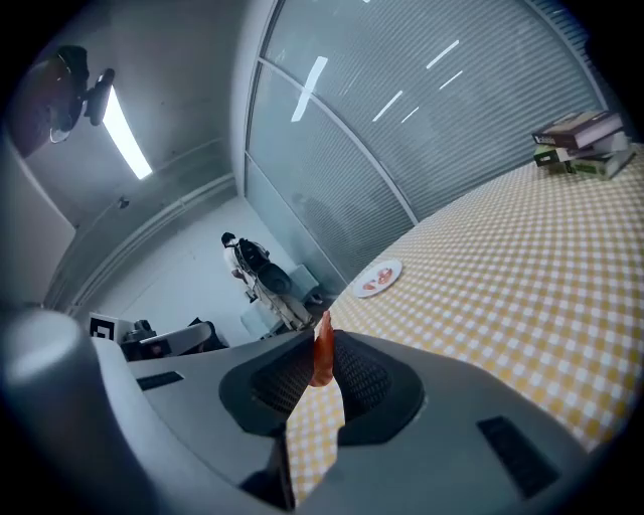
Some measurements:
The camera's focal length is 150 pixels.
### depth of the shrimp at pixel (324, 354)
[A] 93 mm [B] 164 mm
A

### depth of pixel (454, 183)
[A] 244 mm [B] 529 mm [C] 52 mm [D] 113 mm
B

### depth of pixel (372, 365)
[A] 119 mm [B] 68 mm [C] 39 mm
B

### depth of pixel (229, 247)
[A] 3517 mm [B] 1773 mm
B

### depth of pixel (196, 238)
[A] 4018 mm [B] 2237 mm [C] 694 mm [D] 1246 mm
B

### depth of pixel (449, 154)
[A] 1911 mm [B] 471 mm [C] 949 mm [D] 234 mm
B

